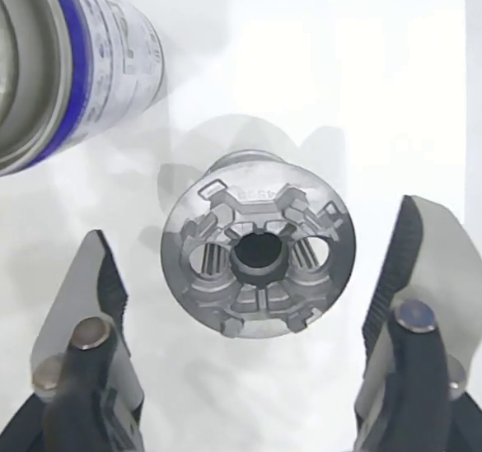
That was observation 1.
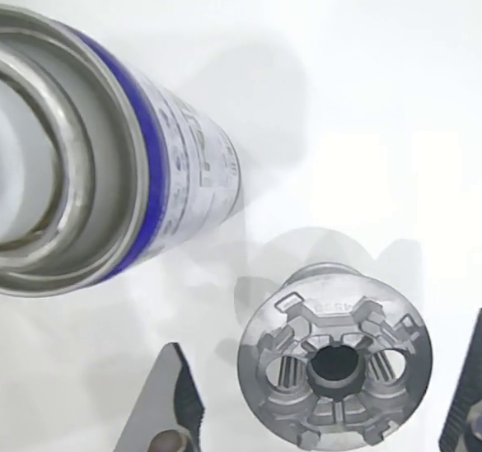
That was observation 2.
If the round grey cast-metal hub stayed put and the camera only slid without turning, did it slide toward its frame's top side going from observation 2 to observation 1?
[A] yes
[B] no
B
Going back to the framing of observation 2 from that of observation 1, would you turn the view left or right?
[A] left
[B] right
A
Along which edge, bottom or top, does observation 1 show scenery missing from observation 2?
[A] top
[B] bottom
B
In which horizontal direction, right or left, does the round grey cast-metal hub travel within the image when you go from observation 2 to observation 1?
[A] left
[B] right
A
